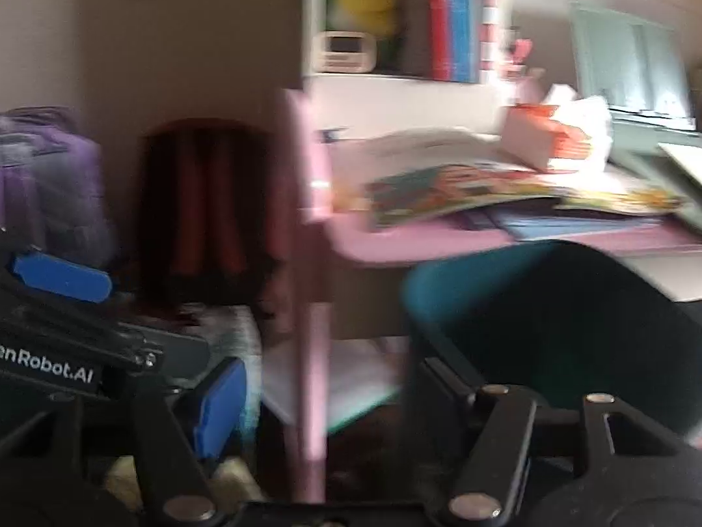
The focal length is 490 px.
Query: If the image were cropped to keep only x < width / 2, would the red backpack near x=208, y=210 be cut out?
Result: No
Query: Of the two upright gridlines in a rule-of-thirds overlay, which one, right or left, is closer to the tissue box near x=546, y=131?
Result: Right
